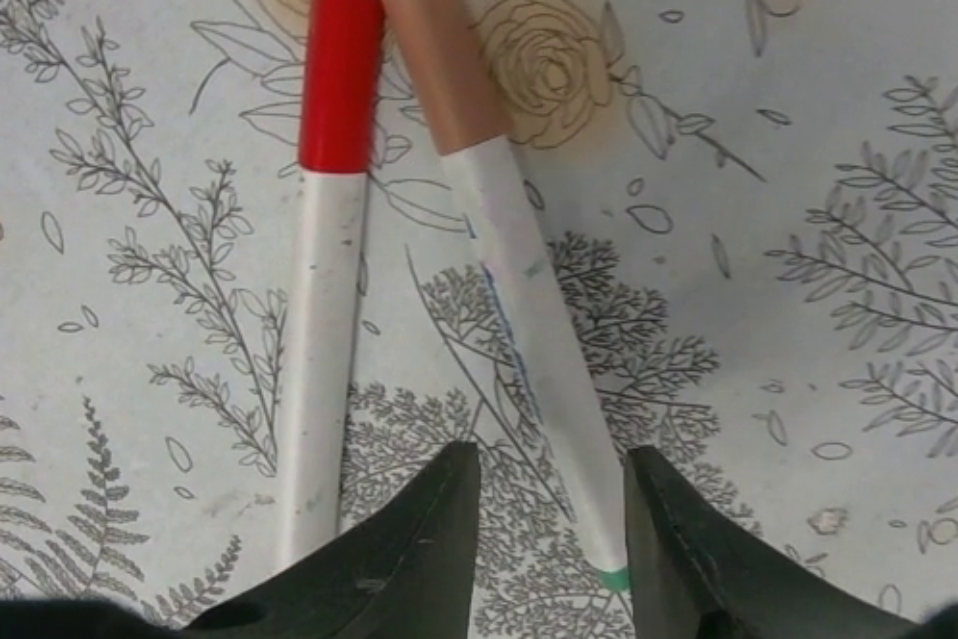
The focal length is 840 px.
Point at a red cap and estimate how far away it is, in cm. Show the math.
Position in the image: (347, 10)
Endpoints: (305, 78), (376, 84)
Size in the image = √((376 − 305)² + (84 − 78)²) = 71 px
Physical size ≈ 1.2 cm
Distance from the camera = focal length × physical size / size in the image = 840 × 1.2 / 71 = 14.2 cm
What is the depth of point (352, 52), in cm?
14.2
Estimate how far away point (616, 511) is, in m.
0.165
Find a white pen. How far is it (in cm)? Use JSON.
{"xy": [466, 116], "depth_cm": 14.2}
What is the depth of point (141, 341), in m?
0.171
